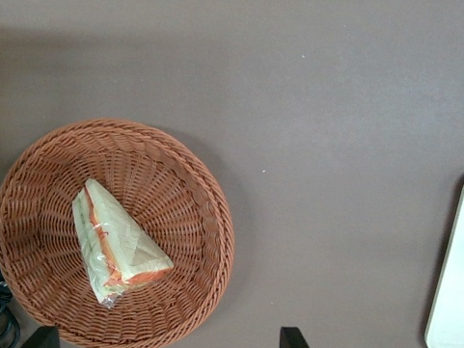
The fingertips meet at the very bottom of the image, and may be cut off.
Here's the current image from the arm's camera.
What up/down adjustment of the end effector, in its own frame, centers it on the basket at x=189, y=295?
106 mm down
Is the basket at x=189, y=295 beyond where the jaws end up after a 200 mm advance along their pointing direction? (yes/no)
Yes
